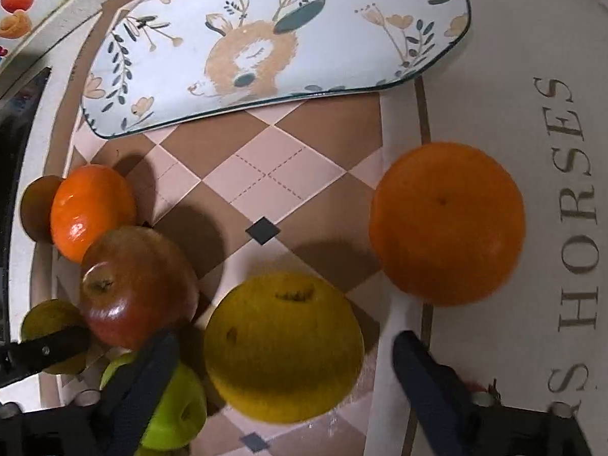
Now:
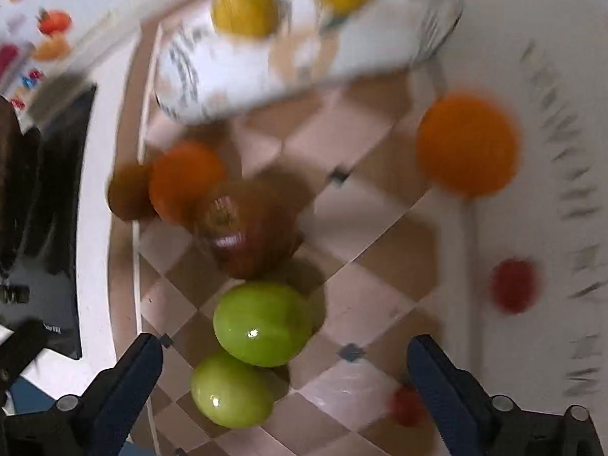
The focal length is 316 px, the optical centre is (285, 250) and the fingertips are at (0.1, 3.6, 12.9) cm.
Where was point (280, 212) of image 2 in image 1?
[173, 280]
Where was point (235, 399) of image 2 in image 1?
out of view
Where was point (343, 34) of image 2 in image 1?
[303, 38]
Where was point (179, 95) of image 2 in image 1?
[105, 98]
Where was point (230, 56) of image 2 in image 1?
[167, 55]
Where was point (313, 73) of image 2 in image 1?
[256, 87]
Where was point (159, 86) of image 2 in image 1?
[89, 85]
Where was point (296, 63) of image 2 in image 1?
[237, 72]
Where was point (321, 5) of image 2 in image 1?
[285, 0]
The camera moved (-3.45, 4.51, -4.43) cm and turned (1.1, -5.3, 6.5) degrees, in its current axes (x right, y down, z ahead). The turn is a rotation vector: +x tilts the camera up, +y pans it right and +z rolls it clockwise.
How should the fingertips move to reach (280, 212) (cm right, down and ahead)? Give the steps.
Match in image 1: (173, 280)
Lens distortion: small
Corrected for the turn = (173, 280) rotated by (-1.1, 5.3, -6.5) degrees = (209, 296)
Parallax in y = 296 - 212 = 84 px
Pixels from centre = 296 - 250 = 46 px
Depth = (focal length × move down - pixels from centre × move ahead) / parallax = (316 × 4.51 - 46 × (-4.43)) / 84 = (1425.16 - (-203.78)) / 84 = 1628.94 / 84 = 19.4 cm
Right of the camera = (x - centre x) × depth / focal length = (280 - 285) × 19.4 / 316 = -0.3 cm
Down from the camera = (y - centre y) × depth / focal length = (212 - 250) × 19.4 / 316 = -2.3 cm
Offset = (right, down, depth) - fingertips = (-0.3, -2.3, 19.4) - (0.1, 3.6, 12.9) = (-0.4, -5.9, 6.5) cm
If I closed now, would that point be between the fingertips? no
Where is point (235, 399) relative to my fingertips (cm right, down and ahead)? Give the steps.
Match in image 1: out of view, so can't triangulate
Estimated depth ≈ 18.1 cm
Right of the camera ≈ -3.2 cm
Down from the camera ≈ 9.4 cm
Offset = (right, down, depth) - fingertips = (-3.2, 9.4, 18.1) - (0.1, 3.6, 12.9) = (-3.3, 5.8, 5.2) cm
If I closed now, would that point be between the fingertips? no
